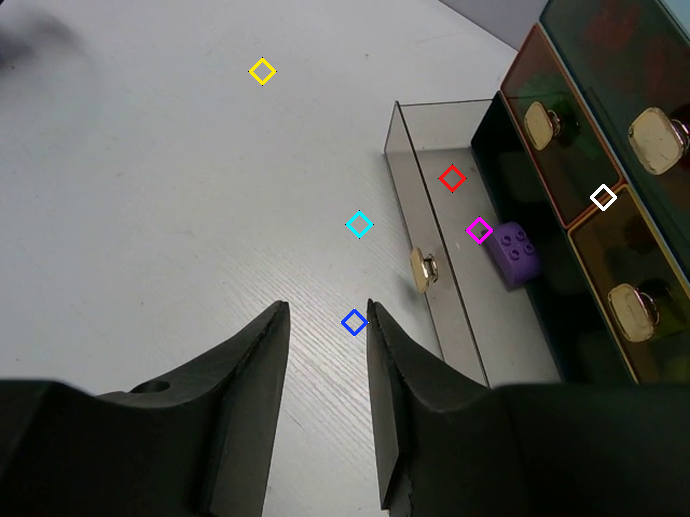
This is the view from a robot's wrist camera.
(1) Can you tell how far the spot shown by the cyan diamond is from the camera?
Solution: ~42.9 centimeters
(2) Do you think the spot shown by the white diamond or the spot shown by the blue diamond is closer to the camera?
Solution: The spot shown by the white diamond
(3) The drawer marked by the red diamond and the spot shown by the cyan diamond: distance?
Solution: ~12.3 centimeters
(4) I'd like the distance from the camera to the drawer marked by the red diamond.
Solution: ~46.7 centimeters
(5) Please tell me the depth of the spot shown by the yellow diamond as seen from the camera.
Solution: ~50.5 centimeters
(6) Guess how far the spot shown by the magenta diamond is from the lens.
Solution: ~44.1 centimeters
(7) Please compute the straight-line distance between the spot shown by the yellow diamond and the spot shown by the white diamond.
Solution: ~39.6 centimeters
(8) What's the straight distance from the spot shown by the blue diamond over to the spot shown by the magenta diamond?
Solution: ~16.8 centimeters
